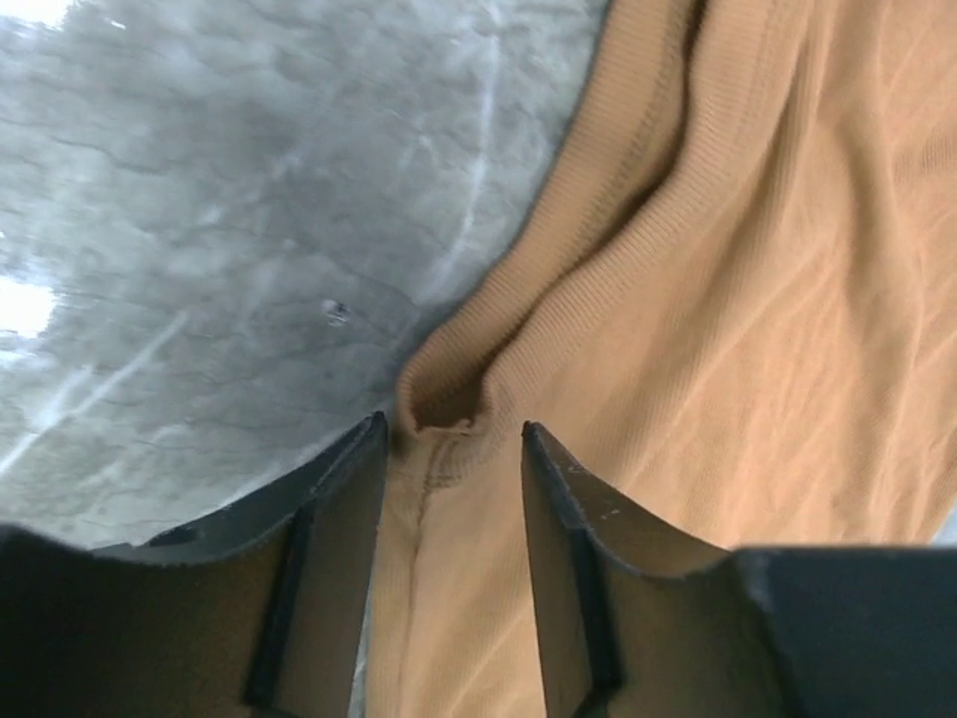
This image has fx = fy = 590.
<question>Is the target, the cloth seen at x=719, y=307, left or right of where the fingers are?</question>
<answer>Right</answer>
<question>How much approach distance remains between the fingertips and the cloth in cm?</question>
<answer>5.6 centimetres</answer>
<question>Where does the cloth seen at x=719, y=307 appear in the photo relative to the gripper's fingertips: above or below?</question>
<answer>Above</answer>
